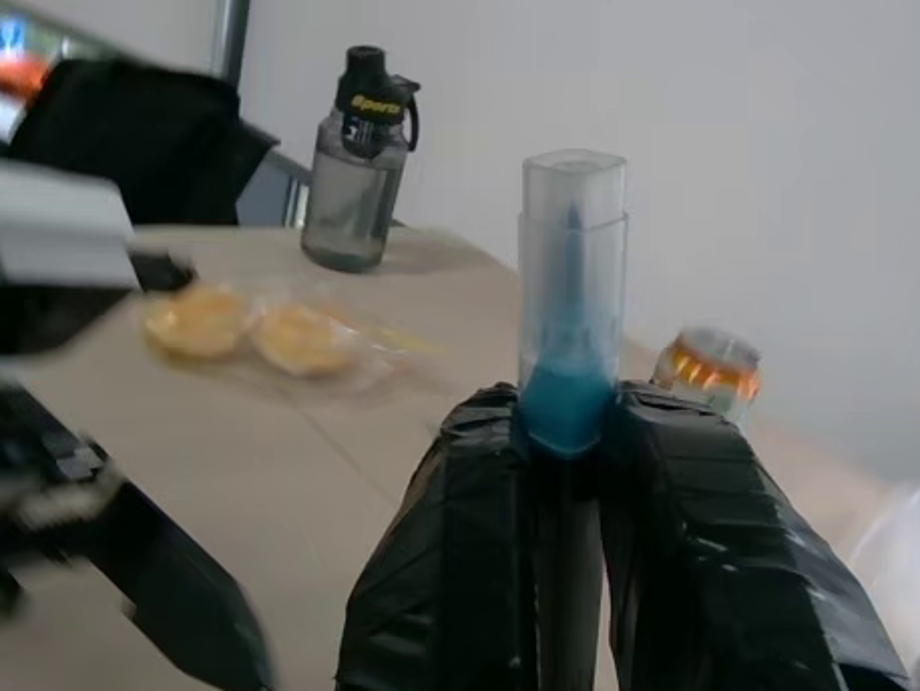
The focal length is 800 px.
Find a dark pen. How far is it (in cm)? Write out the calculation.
Pixel: (573, 296)
Endpoints: (571, 457), (575, 151)
Span in the image = sqrt((575 - 571)^2 + (457 - 151)^2) = 306 px
Physical span: about 3.3 cm
Distance = focal length * physical span / span in the image = 800 * 3.3 / 306 = 8.6 cm
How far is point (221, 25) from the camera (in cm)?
113.5
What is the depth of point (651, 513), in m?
0.068
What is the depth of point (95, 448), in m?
0.213
